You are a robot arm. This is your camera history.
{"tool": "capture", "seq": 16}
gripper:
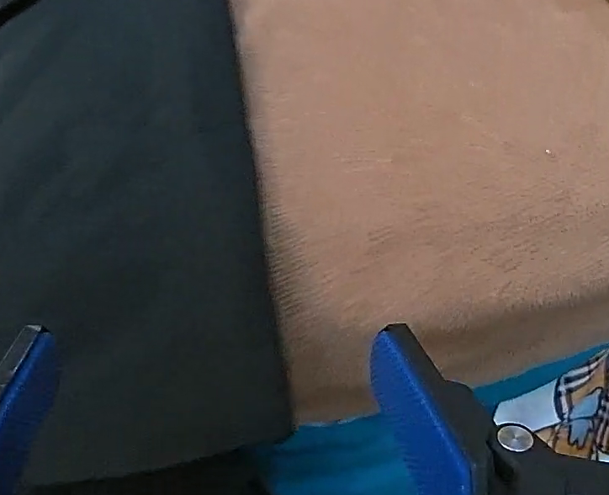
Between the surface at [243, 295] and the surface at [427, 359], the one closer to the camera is the surface at [427, 359].
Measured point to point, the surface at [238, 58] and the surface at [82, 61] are 104 mm apart.
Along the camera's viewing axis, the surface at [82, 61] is 261 mm out.
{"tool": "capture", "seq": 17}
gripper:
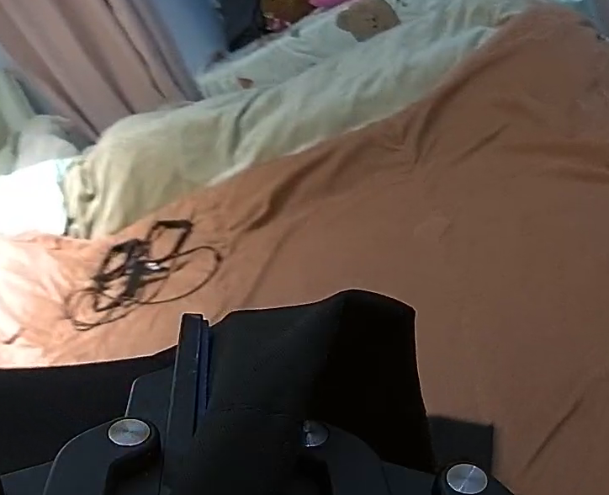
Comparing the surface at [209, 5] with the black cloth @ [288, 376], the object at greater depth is the surface at [209, 5].
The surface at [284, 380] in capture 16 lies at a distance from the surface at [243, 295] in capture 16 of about 30 mm.
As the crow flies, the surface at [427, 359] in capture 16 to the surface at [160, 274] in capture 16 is 100 mm.
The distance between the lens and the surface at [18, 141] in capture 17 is 1727 mm.
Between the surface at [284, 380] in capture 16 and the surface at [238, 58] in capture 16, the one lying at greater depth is the surface at [238, 58] in capture 16.
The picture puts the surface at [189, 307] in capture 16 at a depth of 158 mm.
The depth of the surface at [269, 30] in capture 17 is 2024 mm.
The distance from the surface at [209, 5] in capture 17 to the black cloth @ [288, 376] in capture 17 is 2510 mm.
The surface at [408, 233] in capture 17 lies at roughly 786 mm from the camera.
